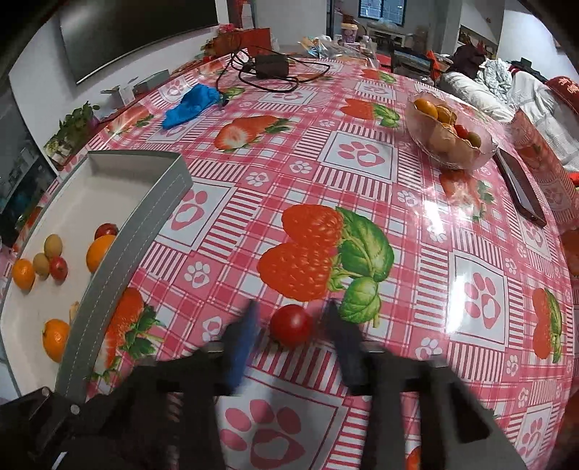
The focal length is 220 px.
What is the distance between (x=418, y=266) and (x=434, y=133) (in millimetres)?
148

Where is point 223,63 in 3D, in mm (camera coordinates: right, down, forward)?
(-167, -451, 391)

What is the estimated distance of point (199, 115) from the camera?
0.27 metres

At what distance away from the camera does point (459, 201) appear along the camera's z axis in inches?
6.71

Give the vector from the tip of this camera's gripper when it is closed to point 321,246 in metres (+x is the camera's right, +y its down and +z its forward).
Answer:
(0.019, -0.037, 0.019)

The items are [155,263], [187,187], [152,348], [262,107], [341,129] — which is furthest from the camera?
[262,107]

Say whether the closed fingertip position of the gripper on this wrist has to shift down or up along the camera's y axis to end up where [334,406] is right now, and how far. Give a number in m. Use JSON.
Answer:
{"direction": "down", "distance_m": 0.050}

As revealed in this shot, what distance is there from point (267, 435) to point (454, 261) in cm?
17.2

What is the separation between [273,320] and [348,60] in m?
0.89

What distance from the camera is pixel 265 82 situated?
33.3 cm

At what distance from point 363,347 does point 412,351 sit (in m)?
0.06

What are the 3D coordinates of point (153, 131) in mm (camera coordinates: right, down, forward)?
(-210, -176, 258)

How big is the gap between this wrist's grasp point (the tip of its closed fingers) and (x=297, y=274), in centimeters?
2.1

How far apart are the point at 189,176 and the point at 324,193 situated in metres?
0.12

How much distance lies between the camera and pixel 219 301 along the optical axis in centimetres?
12.9

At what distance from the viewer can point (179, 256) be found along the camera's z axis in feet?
0.48

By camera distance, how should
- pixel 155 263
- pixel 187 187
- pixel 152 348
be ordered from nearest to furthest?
pixel 152 348 → pixel 155 263 → pixel 187 187

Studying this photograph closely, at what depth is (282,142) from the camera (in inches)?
8.30

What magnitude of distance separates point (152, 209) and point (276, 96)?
258 millimetres

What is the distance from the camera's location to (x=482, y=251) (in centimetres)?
14.2

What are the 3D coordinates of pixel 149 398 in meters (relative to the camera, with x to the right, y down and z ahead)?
(-0.046, 0.049, 0.048)

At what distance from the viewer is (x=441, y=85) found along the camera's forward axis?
149.7 cm

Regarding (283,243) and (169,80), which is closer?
(283,243)

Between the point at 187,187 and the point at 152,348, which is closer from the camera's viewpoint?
the point at 152,348

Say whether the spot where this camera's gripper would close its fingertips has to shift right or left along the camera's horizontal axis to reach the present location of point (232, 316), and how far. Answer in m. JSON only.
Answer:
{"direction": "left", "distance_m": 0.036}

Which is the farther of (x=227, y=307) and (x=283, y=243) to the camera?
(x=283, y=243)

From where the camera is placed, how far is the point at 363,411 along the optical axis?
9.3 centimetres
